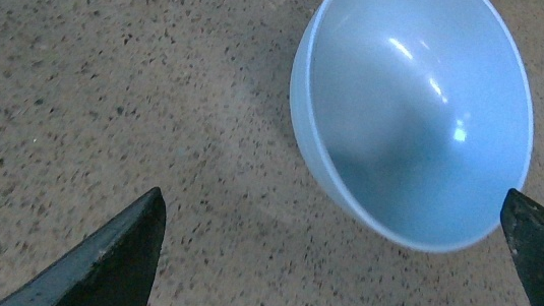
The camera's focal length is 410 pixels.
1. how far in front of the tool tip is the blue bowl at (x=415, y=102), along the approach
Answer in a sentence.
Projected onto the approach axis, the distance from the fingertips to the blue bowl at (x=415, y=102) comes to 127 millimetres.
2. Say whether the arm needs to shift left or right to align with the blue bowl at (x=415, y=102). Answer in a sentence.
Relative to the end effector, the blue bowl at (x=415, y=102) falls on the right.
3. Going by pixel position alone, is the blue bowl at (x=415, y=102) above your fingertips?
Yes.
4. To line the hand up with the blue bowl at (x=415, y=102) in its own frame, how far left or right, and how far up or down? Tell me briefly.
Go 61 millimetres to the right and 38 millimetres down.
